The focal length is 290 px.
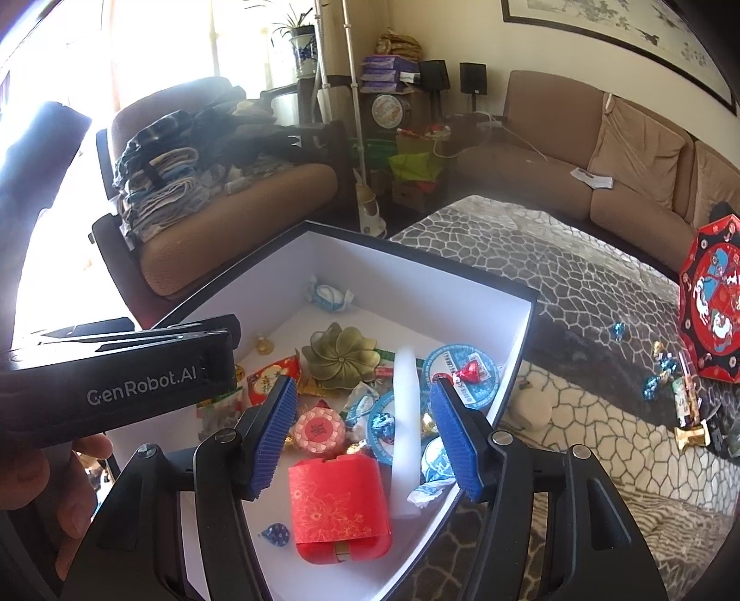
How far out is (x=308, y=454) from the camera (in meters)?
0.218

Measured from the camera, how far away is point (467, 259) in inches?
18.17

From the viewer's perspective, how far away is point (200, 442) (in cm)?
24.6

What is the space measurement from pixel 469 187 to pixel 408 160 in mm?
389

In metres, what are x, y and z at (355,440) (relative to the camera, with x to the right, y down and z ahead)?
(-0.007, 0.114, 0.223)

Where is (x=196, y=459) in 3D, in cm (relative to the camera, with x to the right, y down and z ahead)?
(-4.7, 4.3, 6.2)

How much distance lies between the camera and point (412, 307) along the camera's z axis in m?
0.326

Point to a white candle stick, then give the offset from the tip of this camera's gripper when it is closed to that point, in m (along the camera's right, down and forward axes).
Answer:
(405, 430), offset (0.031, 0.059, 0.073)

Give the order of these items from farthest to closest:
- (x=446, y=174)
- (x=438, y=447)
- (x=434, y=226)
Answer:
1. (x=446, y=174)
2. (x=434, y=226)
3. (x=438, y=447)

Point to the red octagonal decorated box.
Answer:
(715, 301)

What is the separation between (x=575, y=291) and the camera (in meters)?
0.379

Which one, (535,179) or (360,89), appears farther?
(360,89)

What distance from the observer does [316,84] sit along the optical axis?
0.906 m

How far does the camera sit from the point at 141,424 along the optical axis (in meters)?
0.223

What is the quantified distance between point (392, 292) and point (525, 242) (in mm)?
350

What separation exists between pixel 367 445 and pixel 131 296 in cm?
70.1

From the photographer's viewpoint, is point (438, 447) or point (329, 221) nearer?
point (438, 447)

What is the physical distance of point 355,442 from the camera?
0.223 meters

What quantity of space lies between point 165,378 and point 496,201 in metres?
0.751
